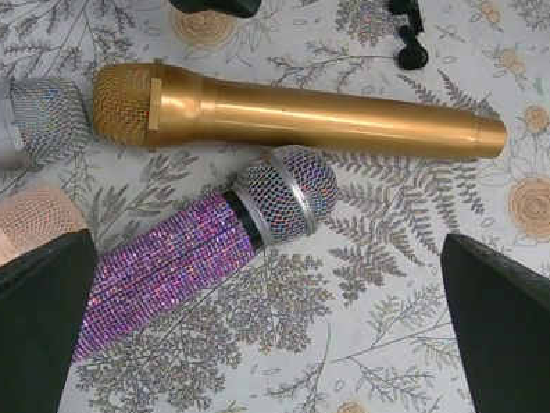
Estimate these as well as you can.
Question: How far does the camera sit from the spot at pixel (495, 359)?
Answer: Depth: 4.5 in.

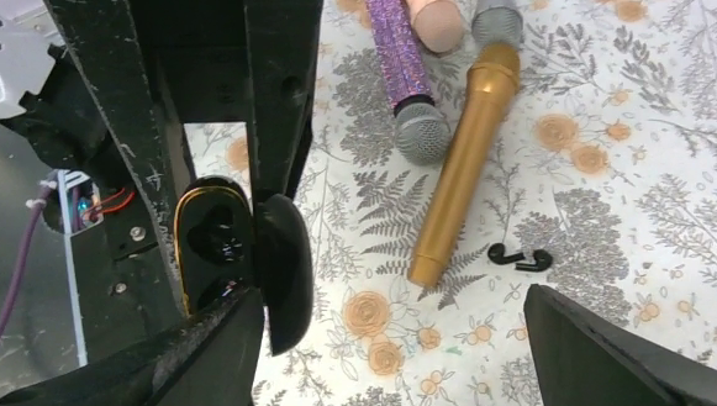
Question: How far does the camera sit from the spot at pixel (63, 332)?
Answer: Depth: 20.1 in.

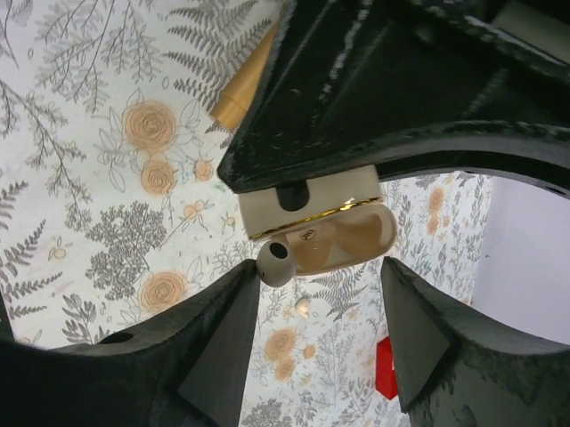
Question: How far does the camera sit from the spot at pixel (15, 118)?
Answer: Depth: 10.4 in.

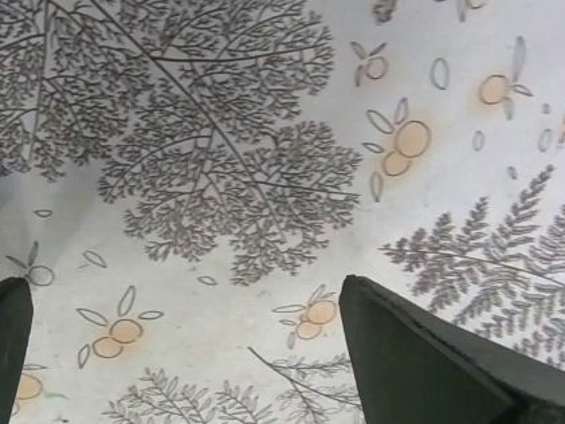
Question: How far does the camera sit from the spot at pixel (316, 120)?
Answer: Depth: 5.9 in.

